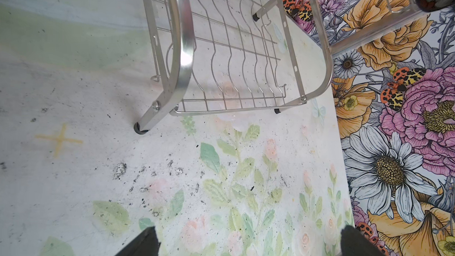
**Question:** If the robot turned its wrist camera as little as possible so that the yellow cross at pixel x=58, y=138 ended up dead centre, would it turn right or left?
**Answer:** Left

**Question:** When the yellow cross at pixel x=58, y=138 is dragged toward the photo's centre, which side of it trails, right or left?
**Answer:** Left

